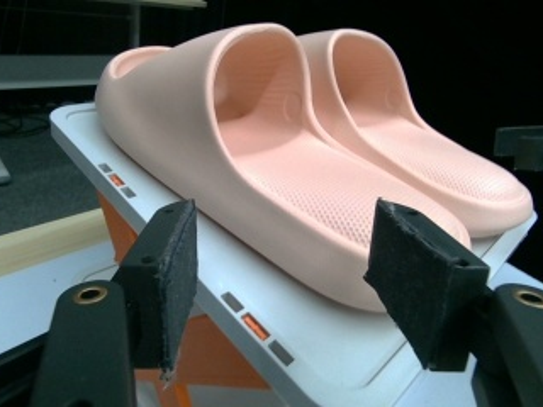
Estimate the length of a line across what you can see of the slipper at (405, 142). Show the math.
True size ≈ 16.7 cm
Endpoints: (303, 36), (495, 235)
Size in the image = sqrt((495 - 303)^2 + (235 - 36)^2) = 277 px
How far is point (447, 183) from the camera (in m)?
0.199
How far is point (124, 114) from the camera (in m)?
0.206
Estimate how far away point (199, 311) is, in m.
0.160
